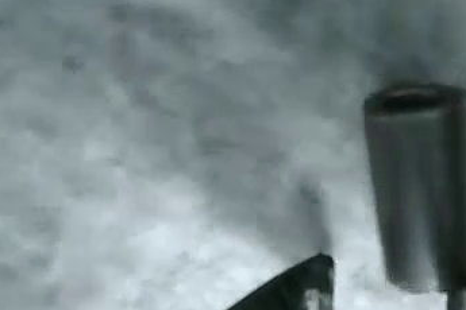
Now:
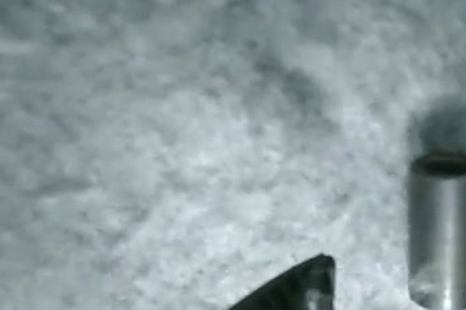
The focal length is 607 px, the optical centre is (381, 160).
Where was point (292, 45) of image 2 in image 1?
out of view
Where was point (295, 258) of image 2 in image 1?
[251, 246]
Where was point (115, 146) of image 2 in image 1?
[0, 162]
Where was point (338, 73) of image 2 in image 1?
[221, 4]
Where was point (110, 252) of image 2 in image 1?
[44, 282]
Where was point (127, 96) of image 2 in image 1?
out of view
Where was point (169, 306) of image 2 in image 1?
out of view
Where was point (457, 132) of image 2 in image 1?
[401, 41]
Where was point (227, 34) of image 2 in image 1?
out of view
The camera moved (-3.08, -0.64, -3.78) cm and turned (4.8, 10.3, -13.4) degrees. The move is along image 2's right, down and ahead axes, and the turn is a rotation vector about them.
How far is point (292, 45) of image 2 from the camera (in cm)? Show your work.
Match in image 1: out of view, so can't triangulate
Depth ≈ 13.8 cm
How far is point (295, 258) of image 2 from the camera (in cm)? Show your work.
Match in image 1: (251, 246)
Lens distortion: small
With the camera's turn undone = (251, 246) rotated by (-4.8, -10.3, 13.4) degrees = (105, 257)
Disparity in x = 105 - 295 = -190 px
Pixels from centre = 105 - 381 = -276 px
Depth = (focal length * move right - pixels from centre * move ahead) / disparity = (607 * (-3.08) - (-276) * (-3.78)) / (-190) = (-1869.56 - 1043.28) / (-190) = -2912.84 / (-190) = 15.3 cm
